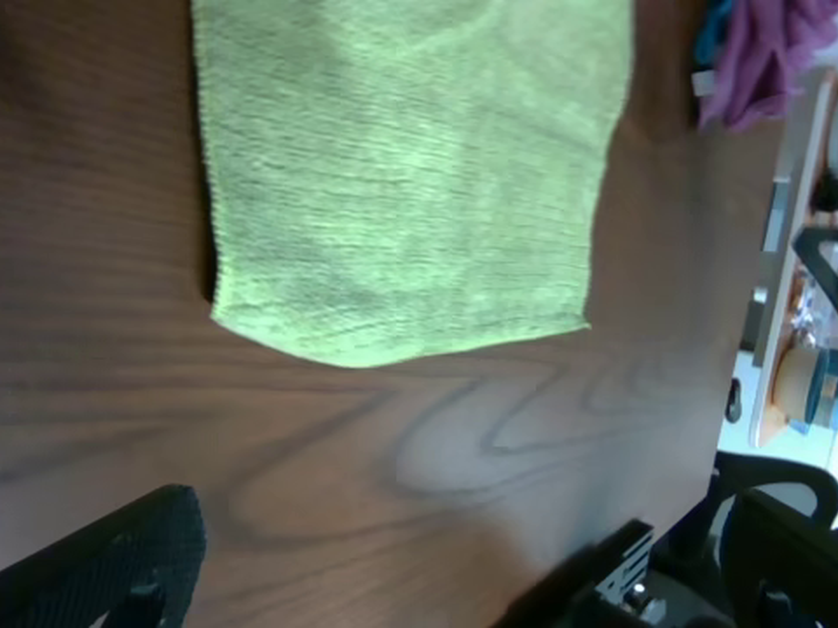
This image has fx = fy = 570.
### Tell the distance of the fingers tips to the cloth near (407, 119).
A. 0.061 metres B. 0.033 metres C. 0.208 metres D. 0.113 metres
C

